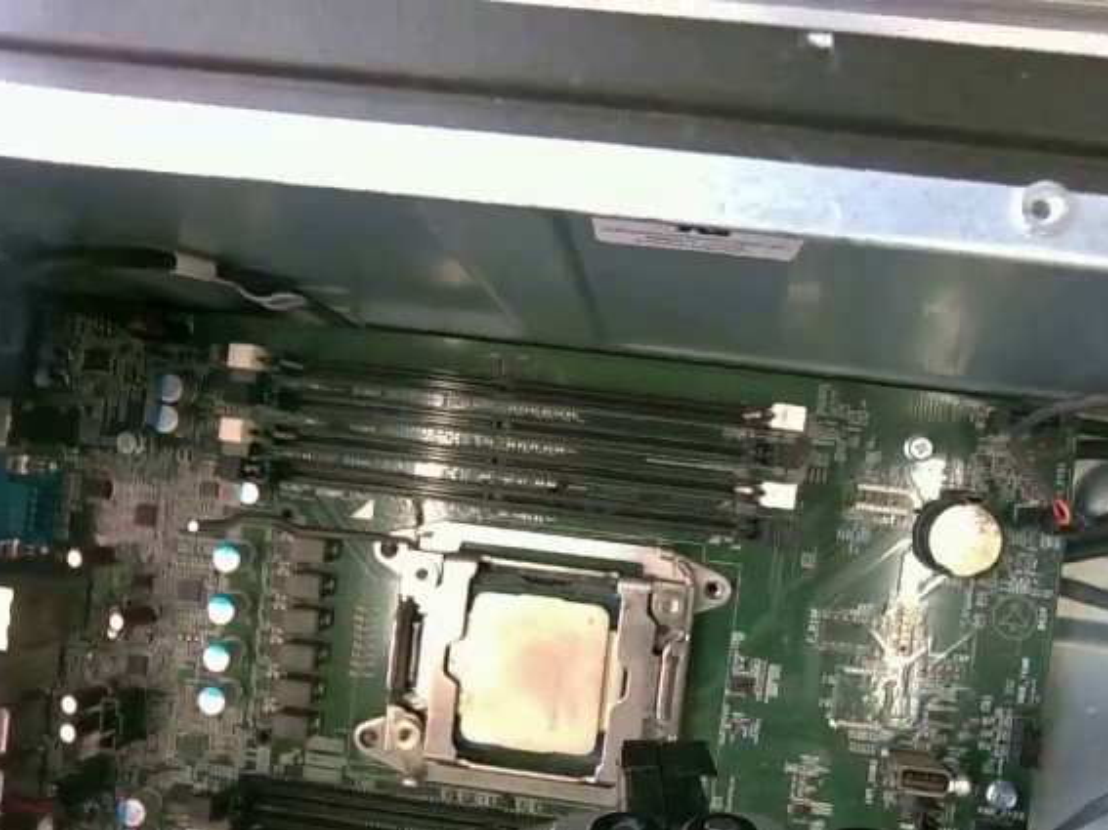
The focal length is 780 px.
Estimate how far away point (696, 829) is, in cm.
11.6
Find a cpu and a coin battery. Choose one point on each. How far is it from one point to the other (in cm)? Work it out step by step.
Cpu: at (532, 670), depth ≈ 21.8 cm
Coin battery: at (954, 534), depth ≈ 21.4 cm
Gap in the image plane ≈ 12.4 cm
Depth gap = 21.8 - 21.4 = 0.4 cm
Total distance = √(gap in the image plane² + depth gap²) = √(12.4² + 0.4²) = 12.4 cm
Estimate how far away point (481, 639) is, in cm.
21.9
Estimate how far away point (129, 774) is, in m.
0.233
